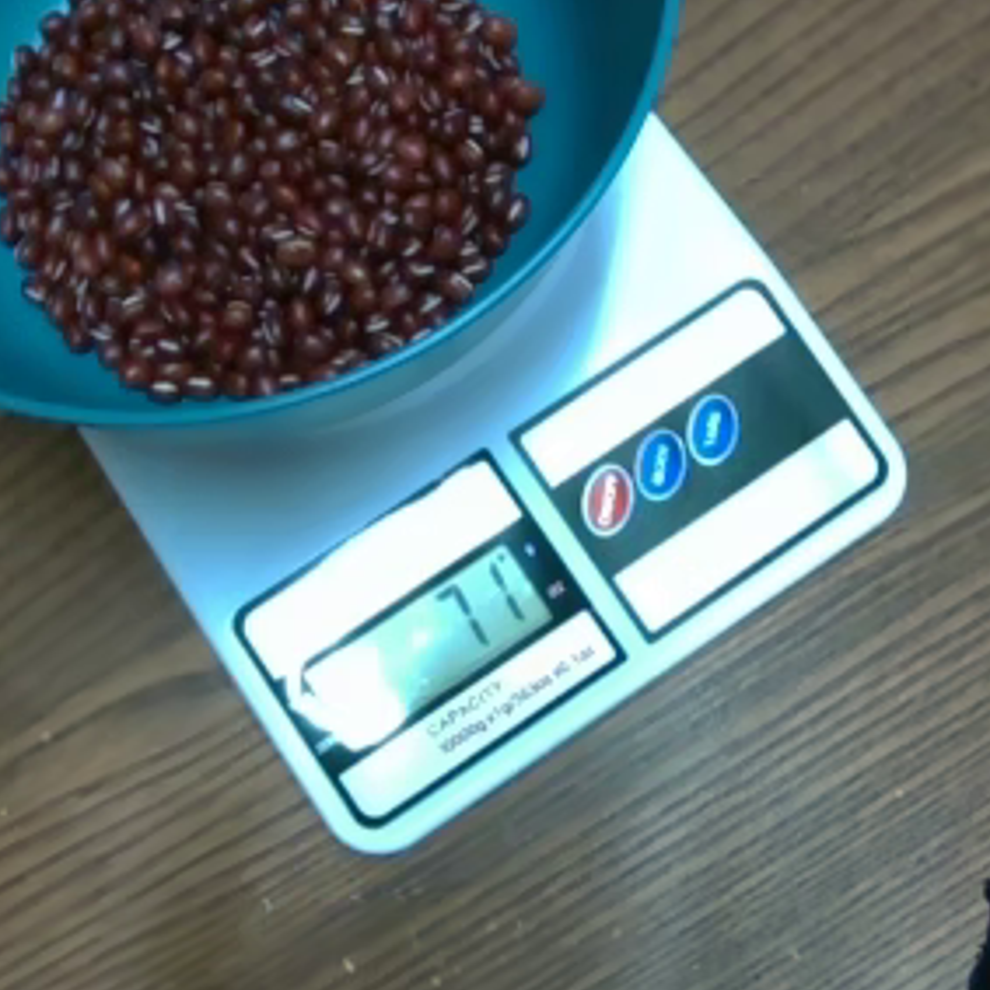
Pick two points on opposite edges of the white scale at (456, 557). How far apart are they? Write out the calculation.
Real span ≈ 15.2 cm
Opposite edges: (218, 657), (791, 292)
Span in the image = √((791 − 218)² + (657 − 292)²) = 679 px
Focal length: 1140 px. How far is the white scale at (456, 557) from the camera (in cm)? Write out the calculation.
Distance = focal length × real span ÷ span in the image = 1140 × 15.2 ÷ 679 = 25.5 cm
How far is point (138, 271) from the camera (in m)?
0.236
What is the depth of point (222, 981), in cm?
25.2
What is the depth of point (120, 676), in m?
0.267
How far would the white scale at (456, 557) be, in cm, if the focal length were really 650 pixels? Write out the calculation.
Distance = focal length × real span ÷ span in the image = 650 × 15.2 ÷ 679 = 14.6 cm
